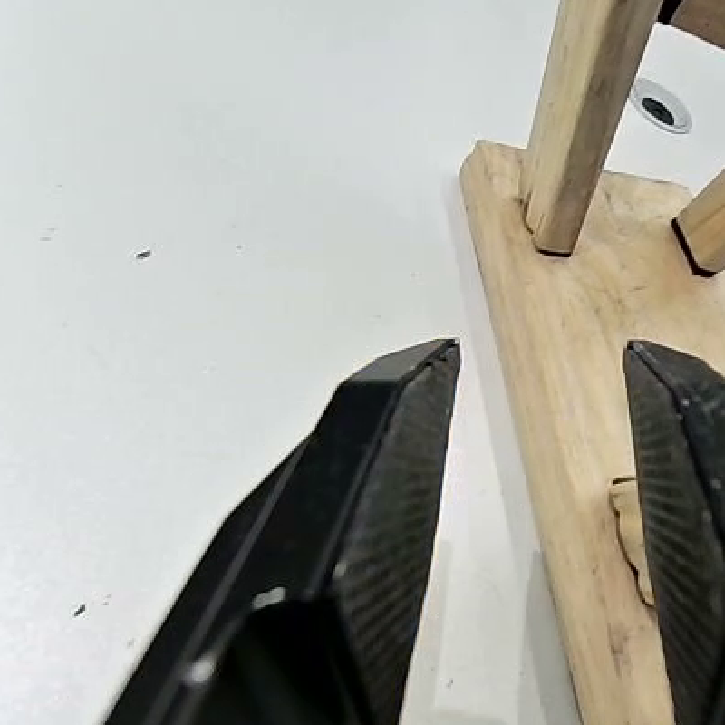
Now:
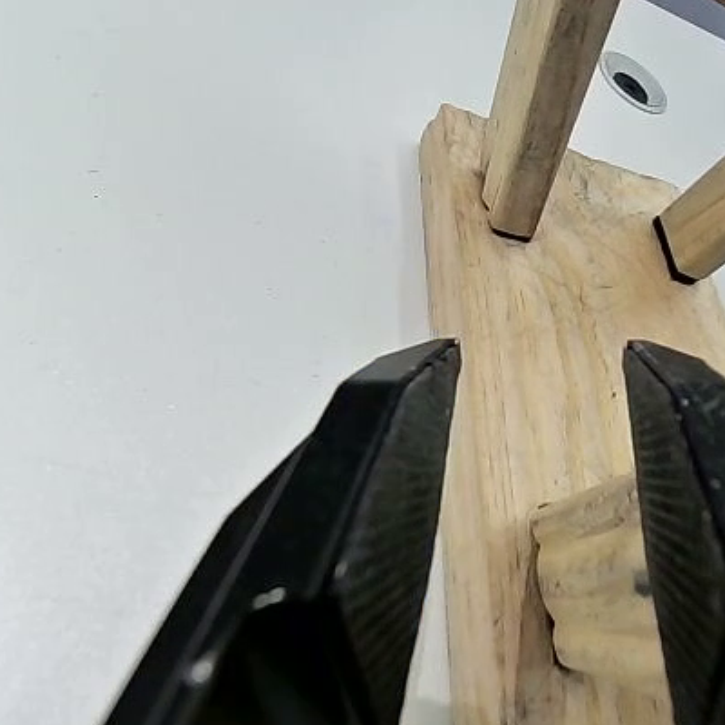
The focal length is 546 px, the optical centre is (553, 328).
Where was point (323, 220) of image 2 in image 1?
[387, 254]
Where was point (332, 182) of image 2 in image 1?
[392, 219]
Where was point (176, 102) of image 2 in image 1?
[256, 156]
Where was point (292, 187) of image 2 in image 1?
[359, 226]
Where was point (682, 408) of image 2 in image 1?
on the gripper
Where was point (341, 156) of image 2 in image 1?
[397, 195]
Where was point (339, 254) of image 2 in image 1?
[403, 284]
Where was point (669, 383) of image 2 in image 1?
on the gripper
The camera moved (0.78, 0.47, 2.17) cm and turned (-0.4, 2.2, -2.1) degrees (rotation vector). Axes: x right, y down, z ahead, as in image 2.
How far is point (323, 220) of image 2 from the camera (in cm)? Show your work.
In image 1: (387, 254)
Lens distortion: small
Without the rotation = (387, 254) rotated by (0.4, -2.2, 2.1) degrees = (367, 243)
Parallax in x = 367 − 323 = 44 px
Pixels from centre = 367 − 553 = -186 px
Depth = (focal length × move right − pixels from centre × move ahead) / parallax = (546 × 0.78 − (-186) × 2.17) / 44 = (425.88 − (-403.62)) / 44 = 829.5 / 44 = 18.9 cm
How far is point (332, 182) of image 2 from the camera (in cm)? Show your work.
In image 1: (392, 219)
Lens distortion: small
Without the rotation = (392, 219) rotated by (0.4, -2.2, 2.1) degrees = (373, 207)
Parallax in x = 373 − 332 = 41 px
Pixels from centre = 373 − 553 = -180 px
Depth = (focal length × move right − pixels from centre × move ahead) / parallax = (546 × 0.78 − (-180) × 2.17) / 41 = (425.88 − (-390.6)) / 41 = 816.48 / 41 = 19.9 cm
